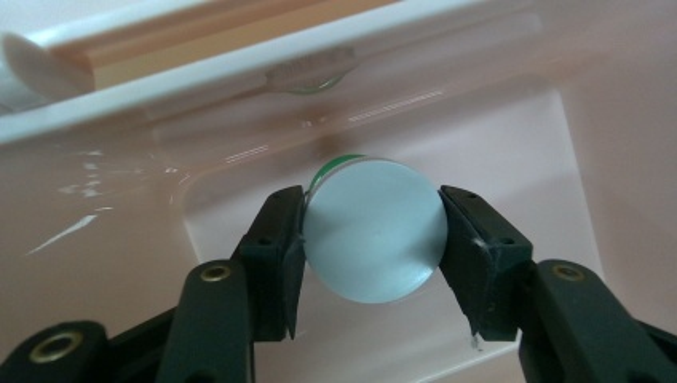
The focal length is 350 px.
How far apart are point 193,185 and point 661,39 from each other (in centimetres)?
20.9

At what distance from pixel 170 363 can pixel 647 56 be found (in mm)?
197

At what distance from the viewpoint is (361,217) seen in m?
0.089

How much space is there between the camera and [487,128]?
0.584 feet

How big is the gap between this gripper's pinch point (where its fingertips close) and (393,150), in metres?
0.069

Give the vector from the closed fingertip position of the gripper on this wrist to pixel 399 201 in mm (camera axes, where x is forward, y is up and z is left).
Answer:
(-24, 5, -6)

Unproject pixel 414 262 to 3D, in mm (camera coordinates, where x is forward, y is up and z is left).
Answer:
(91, -19, -20)

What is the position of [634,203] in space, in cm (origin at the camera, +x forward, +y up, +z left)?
(16.5, -0.6, -14.2)

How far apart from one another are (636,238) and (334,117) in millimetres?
160

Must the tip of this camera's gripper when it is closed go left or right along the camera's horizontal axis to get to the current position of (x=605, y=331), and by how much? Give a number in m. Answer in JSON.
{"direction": "right", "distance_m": 0.032}

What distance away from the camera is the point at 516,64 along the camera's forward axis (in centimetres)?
17.4

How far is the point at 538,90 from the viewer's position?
0.583 ft

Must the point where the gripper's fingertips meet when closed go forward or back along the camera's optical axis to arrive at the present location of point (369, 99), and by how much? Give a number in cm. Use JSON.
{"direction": "forward", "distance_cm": 5.5}

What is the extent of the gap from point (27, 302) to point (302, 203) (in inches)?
6.46

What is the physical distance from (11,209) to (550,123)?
267 mm

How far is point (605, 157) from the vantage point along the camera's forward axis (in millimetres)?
172

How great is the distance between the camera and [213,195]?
16.8cm

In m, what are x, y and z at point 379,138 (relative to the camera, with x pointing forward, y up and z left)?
(0.173, 0.027, -0.020)

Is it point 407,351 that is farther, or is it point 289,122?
point 407,351

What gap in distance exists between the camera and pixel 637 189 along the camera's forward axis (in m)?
0.161

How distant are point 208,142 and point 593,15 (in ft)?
0.632

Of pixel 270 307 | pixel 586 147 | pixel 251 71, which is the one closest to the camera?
pixel 251 71

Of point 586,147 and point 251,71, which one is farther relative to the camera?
point 586,147

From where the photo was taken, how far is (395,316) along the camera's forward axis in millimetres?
185

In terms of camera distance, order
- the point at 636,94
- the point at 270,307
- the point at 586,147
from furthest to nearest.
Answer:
the point at 586,147
the point at 636,94
the point at 270,307

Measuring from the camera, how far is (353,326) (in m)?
0.184
